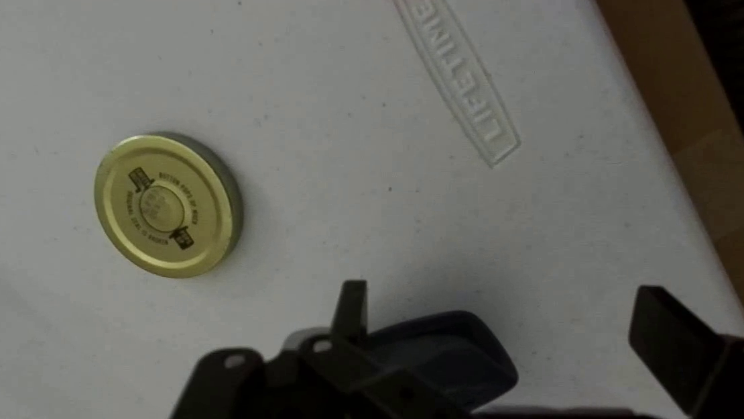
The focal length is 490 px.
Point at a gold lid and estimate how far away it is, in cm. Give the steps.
Pixel: (167, 199)
Endpoints: (112, 148), (222, 258)
Size in pixels = √((222 - 112)² + (258 - 148)²) = 156 px
Actual size ≈ 6.8 cm
Distance from the camera = focal length × actual size / size in pixels = 490 × 6.8 / 156 = 21.4 cm
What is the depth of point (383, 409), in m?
0.09
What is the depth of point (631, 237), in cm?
21.2
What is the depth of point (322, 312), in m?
0.24
